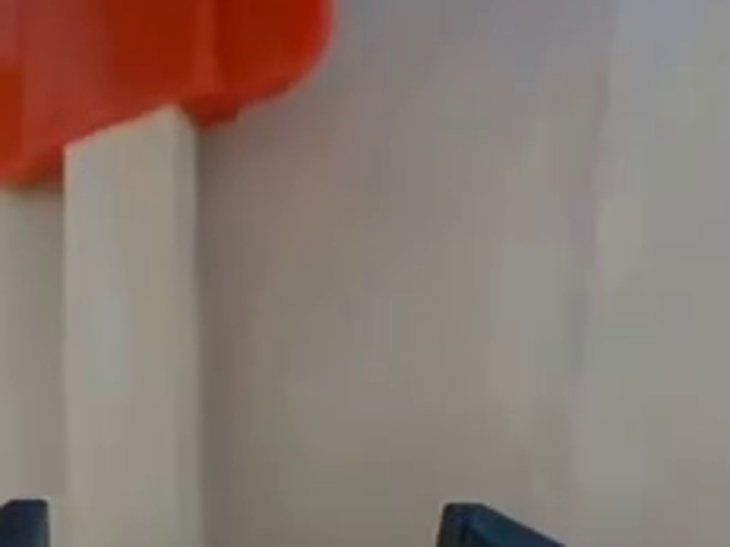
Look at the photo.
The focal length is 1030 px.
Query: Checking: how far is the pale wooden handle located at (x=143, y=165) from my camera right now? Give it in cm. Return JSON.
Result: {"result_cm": 14.8}
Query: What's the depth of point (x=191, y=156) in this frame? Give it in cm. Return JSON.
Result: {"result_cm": 15.4}
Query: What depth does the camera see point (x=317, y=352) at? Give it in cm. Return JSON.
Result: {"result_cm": 15.0}
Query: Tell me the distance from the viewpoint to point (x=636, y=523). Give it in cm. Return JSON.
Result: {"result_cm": 14.2}
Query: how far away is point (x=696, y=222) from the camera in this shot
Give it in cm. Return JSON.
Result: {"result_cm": 15.2}
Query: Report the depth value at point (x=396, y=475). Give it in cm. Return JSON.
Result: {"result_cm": 14.4}
